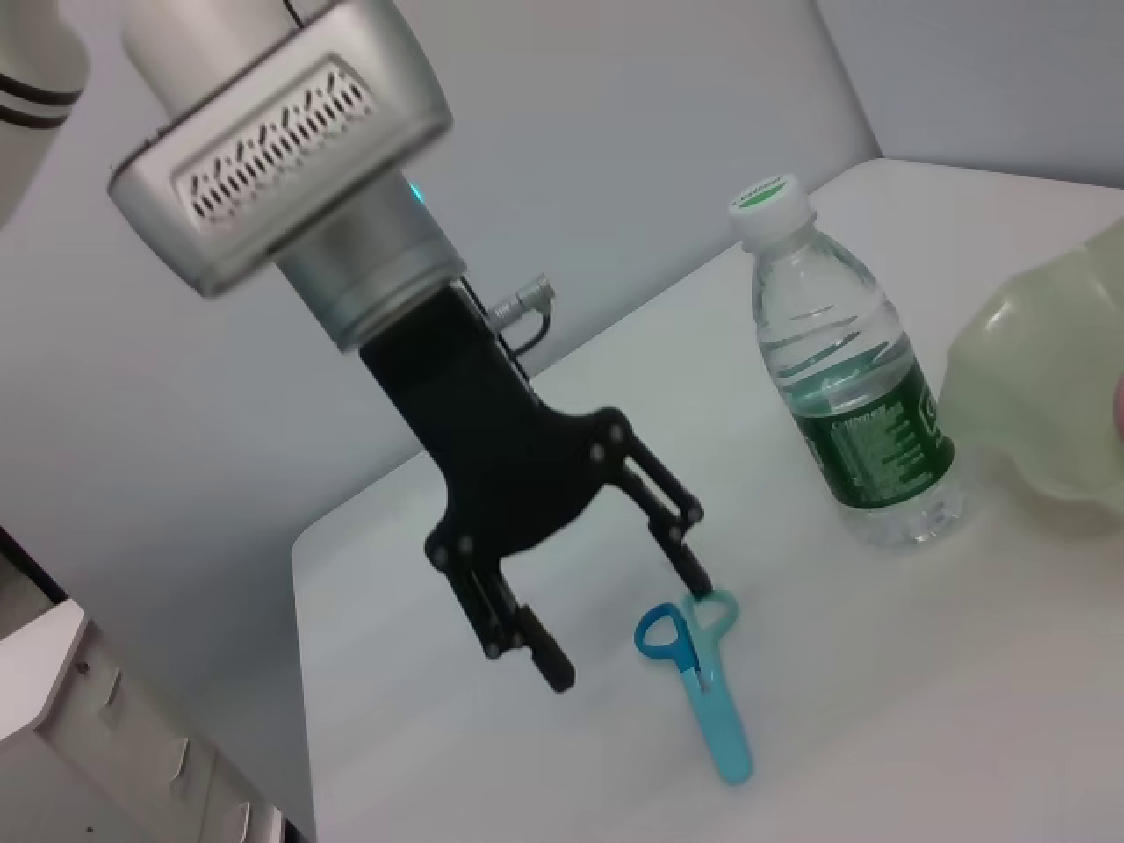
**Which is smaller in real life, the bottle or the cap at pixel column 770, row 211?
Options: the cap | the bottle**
the cap

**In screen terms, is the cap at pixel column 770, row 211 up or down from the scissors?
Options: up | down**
up

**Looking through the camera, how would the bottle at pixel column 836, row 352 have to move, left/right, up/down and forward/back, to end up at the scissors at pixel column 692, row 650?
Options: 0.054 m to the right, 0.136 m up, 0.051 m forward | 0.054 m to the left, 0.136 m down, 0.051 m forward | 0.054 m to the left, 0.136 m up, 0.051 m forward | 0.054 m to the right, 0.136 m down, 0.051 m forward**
0.054 m to the left, 0.136 m down, 0.051 m forward

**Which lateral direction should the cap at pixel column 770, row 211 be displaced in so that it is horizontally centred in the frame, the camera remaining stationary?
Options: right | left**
left

